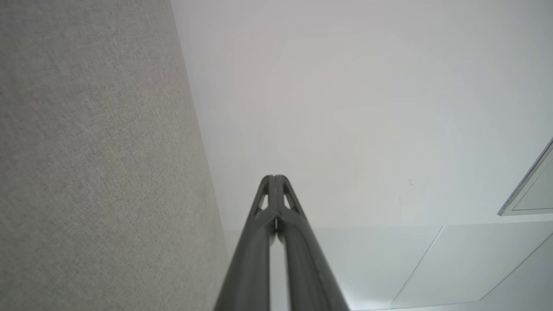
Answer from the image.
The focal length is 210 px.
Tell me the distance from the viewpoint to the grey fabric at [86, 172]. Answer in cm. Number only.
16.3
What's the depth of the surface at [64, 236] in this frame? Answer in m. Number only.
0.145
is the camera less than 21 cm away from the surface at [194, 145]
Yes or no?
no
